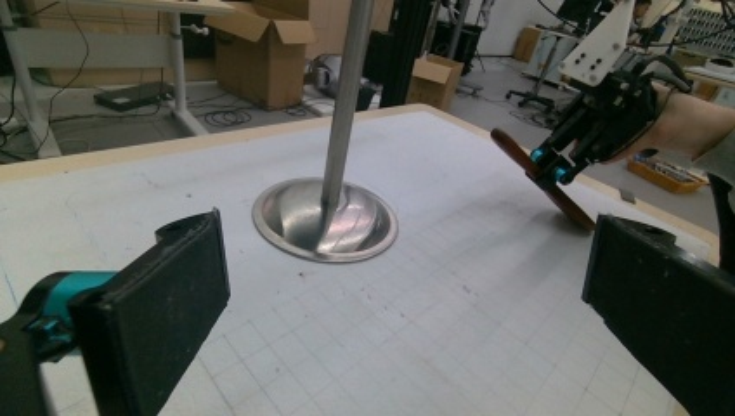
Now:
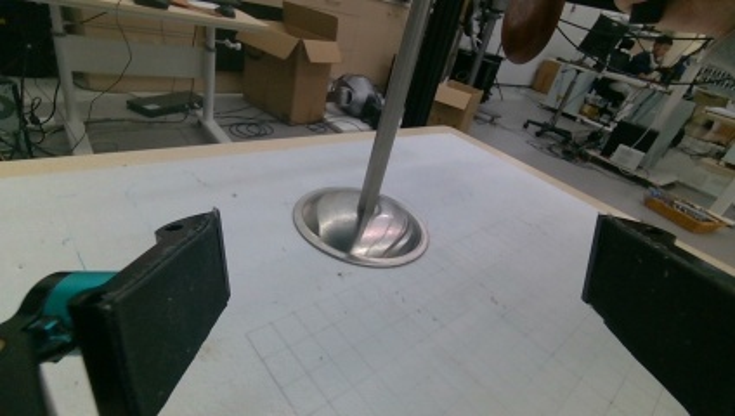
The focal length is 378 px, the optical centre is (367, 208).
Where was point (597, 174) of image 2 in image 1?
hidden
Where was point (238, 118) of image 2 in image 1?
[213, 107]
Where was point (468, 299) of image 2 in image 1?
[439, 289]
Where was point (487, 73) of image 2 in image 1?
[467, 45]
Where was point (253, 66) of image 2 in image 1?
[225, 51]
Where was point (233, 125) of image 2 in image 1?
[208, 115]
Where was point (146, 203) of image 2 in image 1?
[89, 212]
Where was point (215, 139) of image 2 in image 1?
[191, 131]
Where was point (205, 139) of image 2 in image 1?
[180, 131]
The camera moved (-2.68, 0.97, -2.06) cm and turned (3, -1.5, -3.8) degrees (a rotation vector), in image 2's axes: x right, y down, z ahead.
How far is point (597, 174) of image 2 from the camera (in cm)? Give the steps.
In image 1: hidden, so can't triangulate
Depth ≈ 315.1 cm
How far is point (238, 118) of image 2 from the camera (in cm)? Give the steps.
In image 1: (213, 107)
Lens distortion: small
Corrected for the turn = (213, 107) rotated by (-3, 1.5, 3.8) degrees = (233, 119)
Disparity in x = 233 - 238 = -5 px, too small to triangulate
Depth ≈ 235.7 cm
